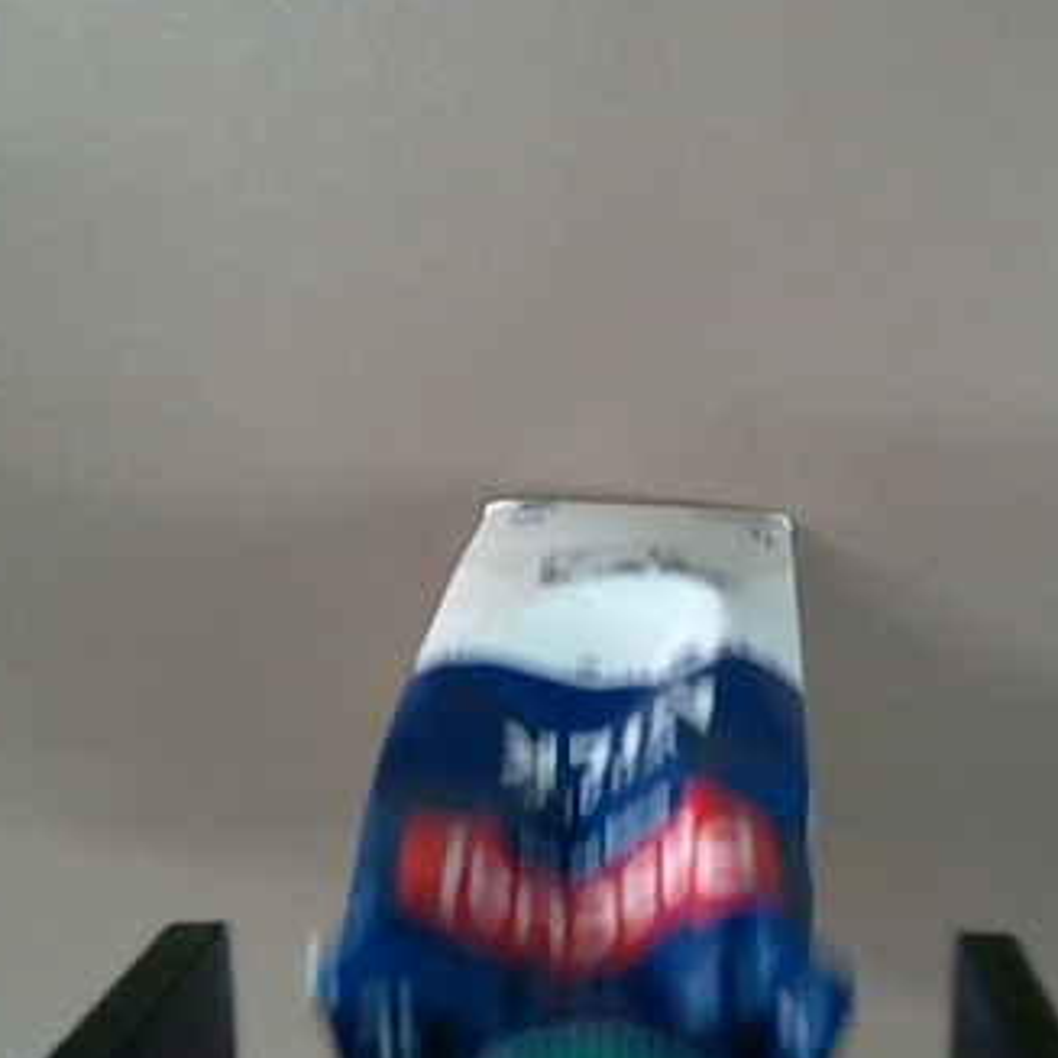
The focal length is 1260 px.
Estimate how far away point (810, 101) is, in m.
0.280
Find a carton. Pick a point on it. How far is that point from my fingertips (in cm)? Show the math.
Where the fingertips would meet: at (605, 965), depth ≈ 16.4 cm
Carton: at (613, 797), depth ≈ 16.6 cm
Forward = object depth − fingertip depth = 16.6 − 16.4 = 0.2 cm
Right of the fingertips ≈ 0.1 cm
Down from the fingertips ≈ -2.2 cm
Straight-line distance = √(forward² + right² + down²) = √(0.2² + 0.1² + (-2.2)²) = 2.2 cm
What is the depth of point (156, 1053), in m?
0.128
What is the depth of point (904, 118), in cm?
28.1
